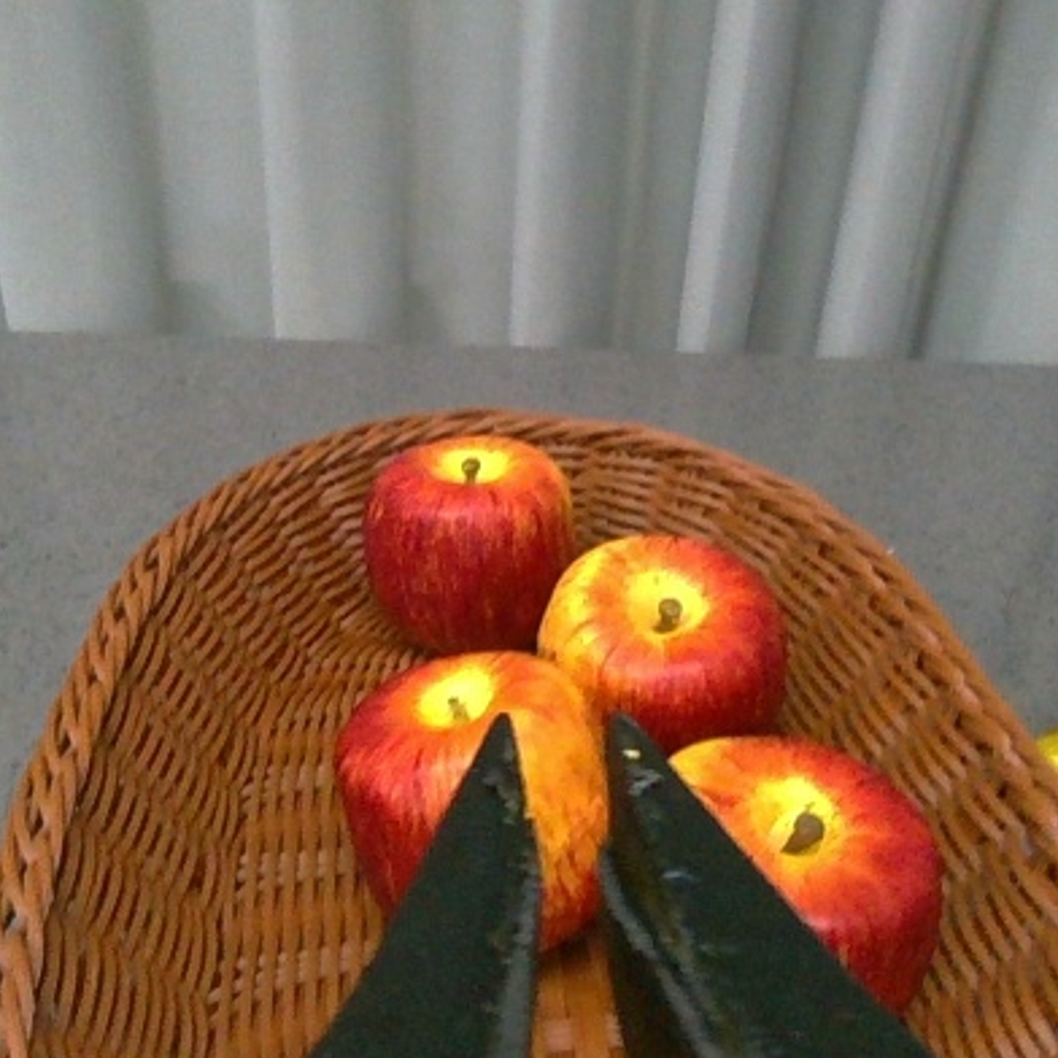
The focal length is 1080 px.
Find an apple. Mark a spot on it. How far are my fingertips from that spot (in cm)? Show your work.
Where the fingertips would meet: pixel (536, 728), depth: about 10.2 cm
Apple: pixel (470, 514), depth: about 32.7 cm
Forward = object depth - fingertip depth = 32.7 - 10.2 = 22.5 cm
Right of the fingertips: about 0.0 cm
Down from the fingertips: about -1.8 cm
Straight-line distance = sqrt(forward^2 + right^2 + down^2) = sqrt(22.5^2 + 0.0^2 + (-1.8)^2) = 22.6 cm
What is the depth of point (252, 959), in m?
0.270
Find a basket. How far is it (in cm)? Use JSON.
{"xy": [176, 929], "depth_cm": 26.4}
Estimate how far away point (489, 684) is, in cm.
26.4
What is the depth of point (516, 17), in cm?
56.0
